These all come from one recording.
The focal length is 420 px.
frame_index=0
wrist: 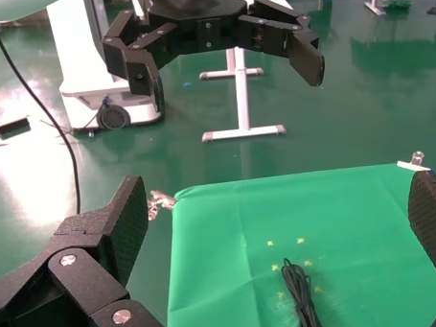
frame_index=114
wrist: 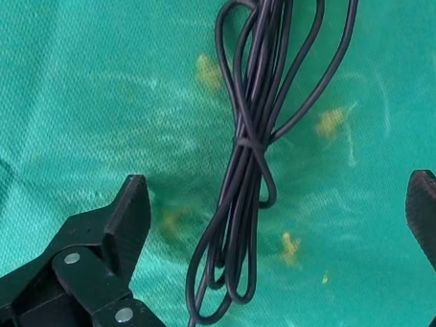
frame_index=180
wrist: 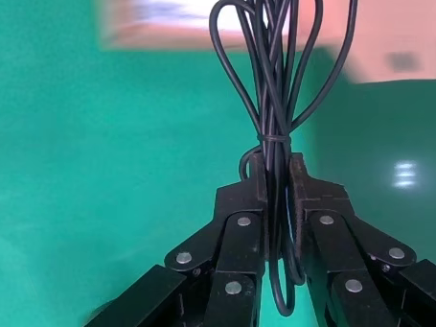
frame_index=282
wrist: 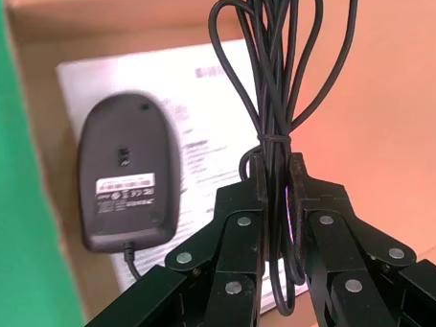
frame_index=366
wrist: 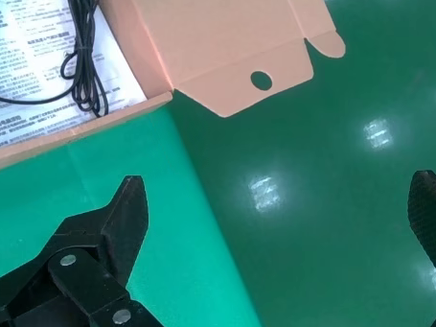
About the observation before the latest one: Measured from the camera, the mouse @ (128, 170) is 0.259 meters away.
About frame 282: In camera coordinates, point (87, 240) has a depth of 0.248 meters.
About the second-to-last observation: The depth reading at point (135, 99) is 0.268 meters.
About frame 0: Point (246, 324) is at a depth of 0.662 meters.
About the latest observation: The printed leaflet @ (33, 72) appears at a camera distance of 0.368 meters.
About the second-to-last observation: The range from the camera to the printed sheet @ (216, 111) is 0.323 meters.
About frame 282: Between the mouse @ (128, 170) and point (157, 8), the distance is 0.118 meters.
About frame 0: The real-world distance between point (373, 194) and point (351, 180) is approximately 0.065 meters.
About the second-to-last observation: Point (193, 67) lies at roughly 0.322 meters from the camera.
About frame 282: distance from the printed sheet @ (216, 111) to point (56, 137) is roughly 0.115 meters
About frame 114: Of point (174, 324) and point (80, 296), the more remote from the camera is point (174, 324).
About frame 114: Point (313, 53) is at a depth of 0.169 meters.
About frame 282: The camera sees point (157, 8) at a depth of 0.294 meters.
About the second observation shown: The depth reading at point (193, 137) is 0.163 meters.
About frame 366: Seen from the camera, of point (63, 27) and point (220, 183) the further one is point (220, 183).
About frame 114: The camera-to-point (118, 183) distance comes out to 0.160 meters.
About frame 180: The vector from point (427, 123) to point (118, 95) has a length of 0.394 meters.
